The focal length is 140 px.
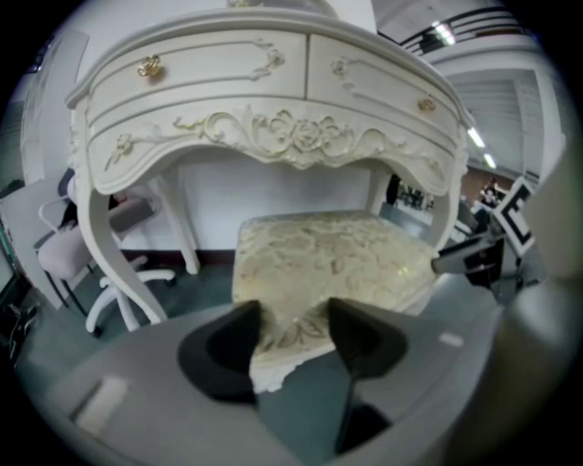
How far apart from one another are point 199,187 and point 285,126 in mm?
545

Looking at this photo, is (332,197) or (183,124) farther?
(332,197)

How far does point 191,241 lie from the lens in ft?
2.022

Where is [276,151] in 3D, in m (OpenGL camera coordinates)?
(-0.020, 0.100, -0.150)

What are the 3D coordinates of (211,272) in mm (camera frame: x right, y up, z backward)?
(-418, -201, -634)

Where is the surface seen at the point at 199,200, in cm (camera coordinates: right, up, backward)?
(-41.4, 14.9, -53.5)

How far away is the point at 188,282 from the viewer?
1.826ft

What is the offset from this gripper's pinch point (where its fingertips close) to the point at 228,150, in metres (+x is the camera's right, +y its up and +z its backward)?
(-0.099, 0.172, -0.056)

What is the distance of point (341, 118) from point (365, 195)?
0.588m

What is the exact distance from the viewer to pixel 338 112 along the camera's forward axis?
13.8 cm

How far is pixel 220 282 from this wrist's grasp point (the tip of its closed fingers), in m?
0.624

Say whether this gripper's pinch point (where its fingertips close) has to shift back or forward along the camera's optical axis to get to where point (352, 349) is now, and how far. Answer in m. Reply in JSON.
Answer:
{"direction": "back", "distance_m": 0.048}

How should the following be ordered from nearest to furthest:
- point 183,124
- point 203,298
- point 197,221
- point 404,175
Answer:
point 183,124 < point 404,175 < point 203,298 < point 197,221

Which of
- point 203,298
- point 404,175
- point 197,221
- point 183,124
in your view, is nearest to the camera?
point 183,124

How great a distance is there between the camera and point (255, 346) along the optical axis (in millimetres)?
79

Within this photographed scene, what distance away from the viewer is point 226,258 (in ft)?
2.249

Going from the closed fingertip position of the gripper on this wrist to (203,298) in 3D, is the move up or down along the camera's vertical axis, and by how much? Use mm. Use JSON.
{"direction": "down", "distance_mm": 228}

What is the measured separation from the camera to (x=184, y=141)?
119 mm

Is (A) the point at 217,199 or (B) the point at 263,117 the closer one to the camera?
(B) the point at 263,117

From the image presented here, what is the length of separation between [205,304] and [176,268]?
32.7 cm

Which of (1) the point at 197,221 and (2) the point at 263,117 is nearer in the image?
(2) the point at 263,117

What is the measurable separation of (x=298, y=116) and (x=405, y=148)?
0.575 ft

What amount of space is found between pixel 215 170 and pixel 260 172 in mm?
187

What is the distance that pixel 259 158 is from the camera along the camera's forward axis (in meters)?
0.157

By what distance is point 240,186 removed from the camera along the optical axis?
0.540 metres

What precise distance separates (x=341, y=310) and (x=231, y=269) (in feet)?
2.295

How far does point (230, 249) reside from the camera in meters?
0.670
